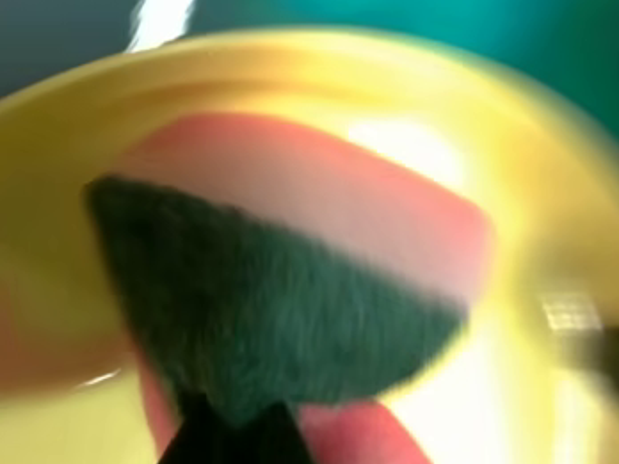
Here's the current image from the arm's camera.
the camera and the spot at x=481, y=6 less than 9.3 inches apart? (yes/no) yes
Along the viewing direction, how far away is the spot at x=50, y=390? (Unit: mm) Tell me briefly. Seen from the camera, the spot at x=50, y=390 lies at a depth of 102 millimeters.
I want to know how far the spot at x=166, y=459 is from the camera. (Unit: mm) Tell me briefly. The spot at x=166, y=459 lies at roughly 70 millimeters from the camera.
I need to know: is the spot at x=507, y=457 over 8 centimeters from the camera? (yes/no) yes
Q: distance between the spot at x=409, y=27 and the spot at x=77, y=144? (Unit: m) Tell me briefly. Going straight from the spot at x=409, y=27 to the spot at x=77, y=144 covers 0.066 meters.
